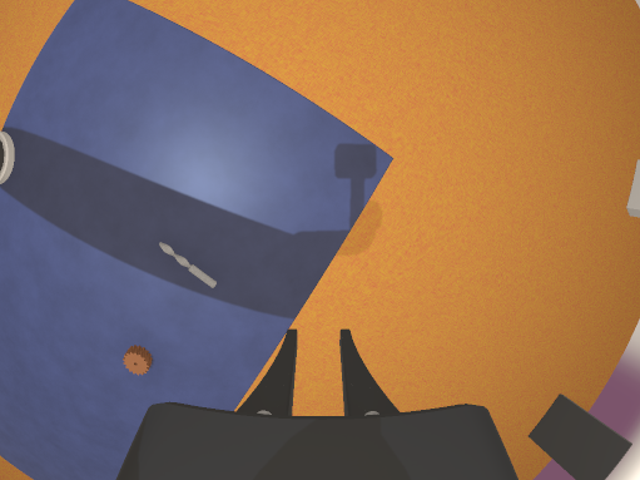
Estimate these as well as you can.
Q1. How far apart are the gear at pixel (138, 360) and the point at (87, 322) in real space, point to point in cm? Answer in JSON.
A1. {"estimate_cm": 11.0}

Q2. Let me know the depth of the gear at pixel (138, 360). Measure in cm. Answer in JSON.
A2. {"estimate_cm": 40.1}

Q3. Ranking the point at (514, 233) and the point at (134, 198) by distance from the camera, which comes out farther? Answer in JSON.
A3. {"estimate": "point at (514, 233)"}

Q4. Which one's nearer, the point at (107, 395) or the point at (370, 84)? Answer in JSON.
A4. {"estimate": "point at (107, 395)"}

